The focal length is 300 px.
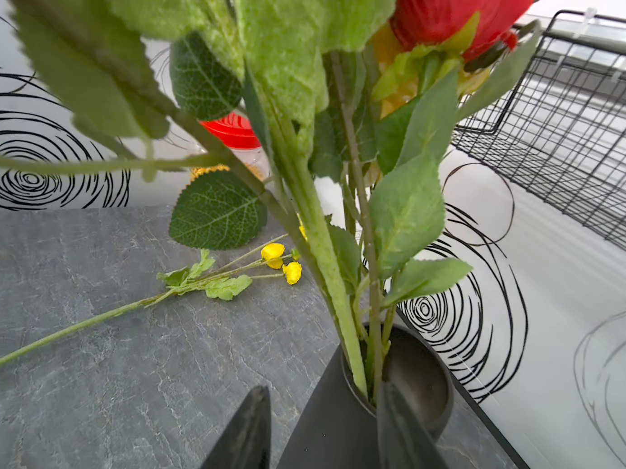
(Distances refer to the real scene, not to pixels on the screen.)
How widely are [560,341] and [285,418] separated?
0.34 m

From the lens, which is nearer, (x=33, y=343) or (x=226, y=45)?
(x=226, y=45)

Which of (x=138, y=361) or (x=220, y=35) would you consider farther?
(x=138, y=361)

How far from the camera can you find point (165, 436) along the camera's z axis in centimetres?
31.7

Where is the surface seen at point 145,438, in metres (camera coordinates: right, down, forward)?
(-0.165, 0.188, 0.312)

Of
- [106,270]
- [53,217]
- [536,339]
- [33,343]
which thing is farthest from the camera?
[53,217]

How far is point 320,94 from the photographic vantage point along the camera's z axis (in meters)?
0.09

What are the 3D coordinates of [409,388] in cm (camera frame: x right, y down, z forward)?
(5.8, 8.6, 18.2)

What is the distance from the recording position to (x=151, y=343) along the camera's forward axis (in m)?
0.39

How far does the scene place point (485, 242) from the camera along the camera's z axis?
1.430ft

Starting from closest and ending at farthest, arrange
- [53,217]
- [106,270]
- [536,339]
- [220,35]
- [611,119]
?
[220,35] → [611,119] → [536,339] → [106,270] → [53,217]

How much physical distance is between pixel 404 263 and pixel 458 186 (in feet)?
1.25

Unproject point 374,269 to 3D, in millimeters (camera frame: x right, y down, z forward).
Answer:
(30, 15, 145)

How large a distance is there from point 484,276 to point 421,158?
1.267 ft

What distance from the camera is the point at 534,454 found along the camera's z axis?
1.285 feet

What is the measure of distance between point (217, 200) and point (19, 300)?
0.43m

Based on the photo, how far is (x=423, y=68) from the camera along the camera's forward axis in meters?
0.13

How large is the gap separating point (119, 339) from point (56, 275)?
142mm

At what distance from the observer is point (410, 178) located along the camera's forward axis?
0.423 feet

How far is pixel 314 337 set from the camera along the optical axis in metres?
0.45

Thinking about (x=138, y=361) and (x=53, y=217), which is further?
(x=53, y=217)

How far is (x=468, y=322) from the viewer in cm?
46.6

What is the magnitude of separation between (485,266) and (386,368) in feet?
1.07
